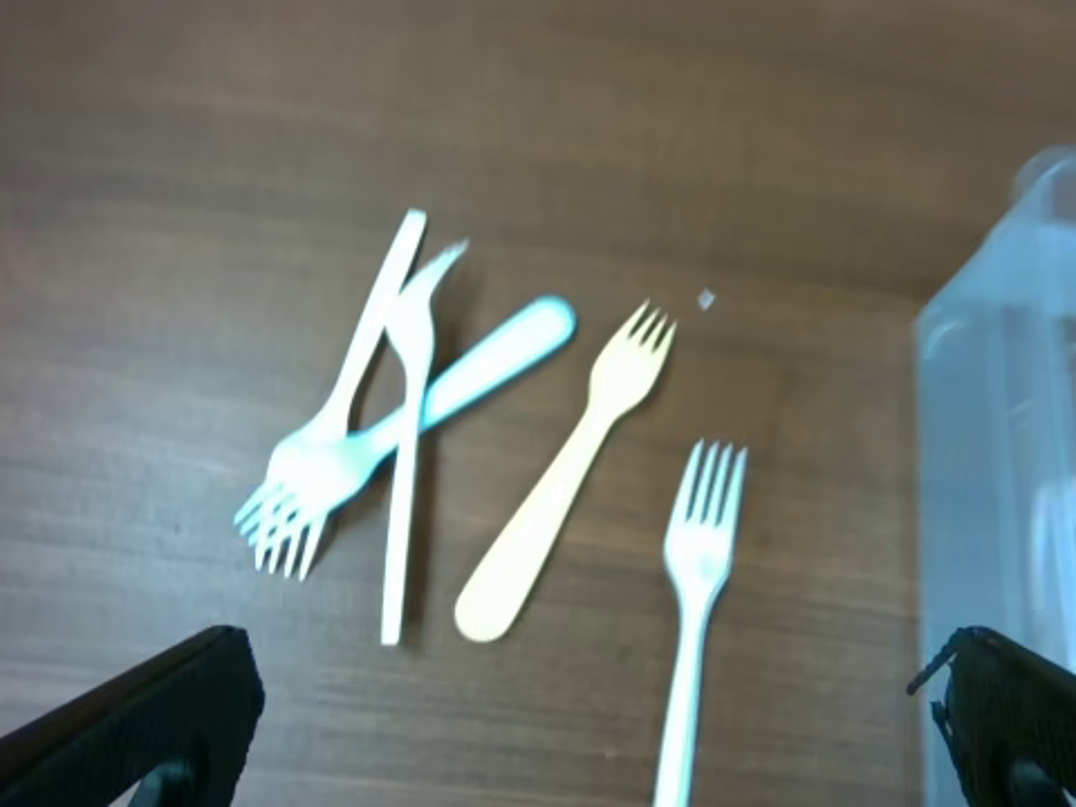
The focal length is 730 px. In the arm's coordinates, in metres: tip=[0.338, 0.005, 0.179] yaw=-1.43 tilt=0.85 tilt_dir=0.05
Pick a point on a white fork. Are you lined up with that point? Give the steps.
White fork: at (707, 501)
Spot straight below the gripper: (550, 689)
Error right in the image ≈ 0.062 m
Error up in the image ≈ 0.074 m
Image right, in the arm's axes = (cos(yaw), sin(yaw)) = (cos(-1.43), sin(-1.43)) = (0.140, -0.990)
Image up, in the arm's axes = (-sin(yaw), cos(yaw)) = (0.990, 0.140)
Move = error right · image right + error up · image up = 0.062 · (0.140, -0.990) + 0.074 · (0.990, 0.140) = (0.082, -0.051) m
New position = tip + move = (0.338, 0.005) + (0.082, -0.051) = (0.420, -0.046) m
Length of the move = √(0.082² + (-0.051)²) = 0.097 m
Lined up (within 0.02 m)? 0.097 ≥ 0.02, so no
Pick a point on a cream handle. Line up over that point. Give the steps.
Cream handle: at (503, 579)
Spot straight below the gripper: (550, 689)
Error right in the image ≈ -0.020 m
Error up in the image ≈ 0.039 m
Image right, in the arm's axes = (cos(yaw), sin(yaw)) = (cos(-1.43), sin(-1.43)) = (0.140, -0.990)
Image up, in the arm's axes = (-sin(yaw), cos(yaw)) = (0.990, 0.140)
Move = error right · image right + error up · image up = -0.020 · (0.140, -0.990) + 0.039 · (0.990, 0.140) = (0.036, 0.025) m
New position = tip + move = (0.338, 0.005) + (0.036, 0.025) = (0.374, 0.030) m
Length of the move = √(0.036² + 0.025²) = 0.044 m
Lined up to begin with (within 0.02 m)? 0.044 ≥ 0.02, so no
